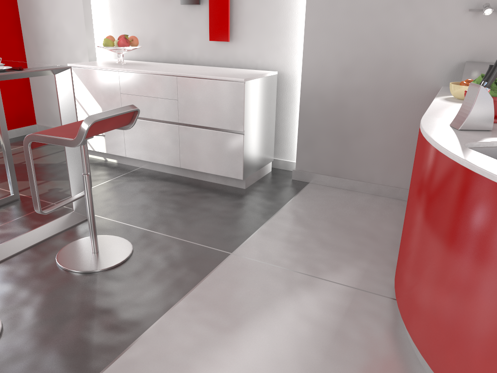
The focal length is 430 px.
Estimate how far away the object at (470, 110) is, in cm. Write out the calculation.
Opposite edges: (472, 82), (472, 129)
Physical size ≈ 19.1 cm
Size in the image = 129 - 82 = 47 px
Distance = focal length × physical size / size in the image = 430 × 19.1 / 47 = 174.7 cm
